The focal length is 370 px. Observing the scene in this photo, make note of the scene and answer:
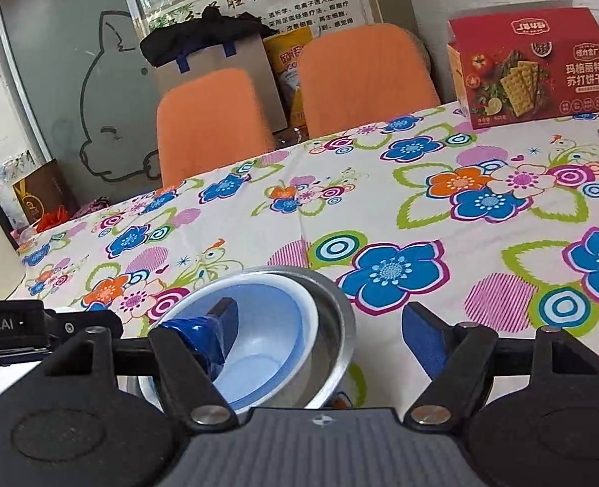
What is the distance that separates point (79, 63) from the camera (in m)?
1.355

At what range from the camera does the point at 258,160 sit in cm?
60.8

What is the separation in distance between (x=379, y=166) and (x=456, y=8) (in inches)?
29.29

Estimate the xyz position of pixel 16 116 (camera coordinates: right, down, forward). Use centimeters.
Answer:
(-150.9, -62.1, 147.1)

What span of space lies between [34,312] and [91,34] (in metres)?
1.707

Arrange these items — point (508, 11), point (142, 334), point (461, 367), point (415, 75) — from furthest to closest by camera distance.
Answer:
point (415, 75) → point (508, 11) → point (142, 334) → point (461, 367)

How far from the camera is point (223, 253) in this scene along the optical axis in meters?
0.392

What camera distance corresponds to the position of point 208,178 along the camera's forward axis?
616 millimetres

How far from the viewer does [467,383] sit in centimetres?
6.6

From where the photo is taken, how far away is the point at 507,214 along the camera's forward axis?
0.288 meters

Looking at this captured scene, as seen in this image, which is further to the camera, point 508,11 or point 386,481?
point 508,11

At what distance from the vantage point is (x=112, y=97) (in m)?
1.455

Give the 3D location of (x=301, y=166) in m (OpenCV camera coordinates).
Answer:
(0.002, -0.108, 0.524)

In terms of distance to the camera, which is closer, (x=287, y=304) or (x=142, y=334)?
(x=287, y=304)

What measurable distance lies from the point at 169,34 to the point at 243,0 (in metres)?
0.317

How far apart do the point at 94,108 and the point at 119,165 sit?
305mm

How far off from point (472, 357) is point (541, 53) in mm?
478

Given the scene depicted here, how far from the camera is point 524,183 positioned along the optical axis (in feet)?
1.033

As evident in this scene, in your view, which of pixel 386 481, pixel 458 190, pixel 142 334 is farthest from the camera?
pixel 458 190

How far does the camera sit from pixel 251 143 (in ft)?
3.223

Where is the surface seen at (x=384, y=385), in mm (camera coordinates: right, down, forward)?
(48, 83, 203)

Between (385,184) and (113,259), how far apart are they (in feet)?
1.201

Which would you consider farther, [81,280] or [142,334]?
[81,280]
